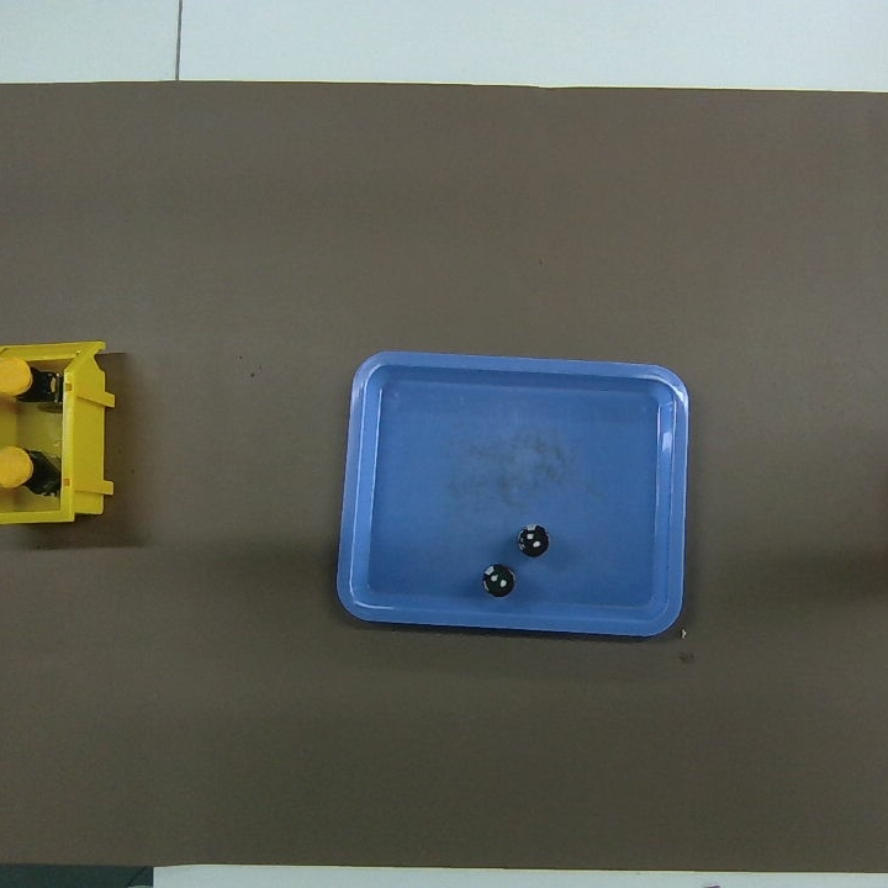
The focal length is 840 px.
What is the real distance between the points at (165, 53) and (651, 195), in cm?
54.3
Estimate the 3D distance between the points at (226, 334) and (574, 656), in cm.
48.4
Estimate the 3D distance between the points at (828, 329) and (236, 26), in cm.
71.0
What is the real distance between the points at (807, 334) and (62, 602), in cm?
79.9
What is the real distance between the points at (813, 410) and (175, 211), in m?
0.69
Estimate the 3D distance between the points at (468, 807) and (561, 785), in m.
0.09
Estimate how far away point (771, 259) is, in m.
0.88
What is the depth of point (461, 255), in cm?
88.1
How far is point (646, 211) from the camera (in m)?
0.89
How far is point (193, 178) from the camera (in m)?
0.89
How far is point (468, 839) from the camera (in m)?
0.81
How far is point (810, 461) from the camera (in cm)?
85.1
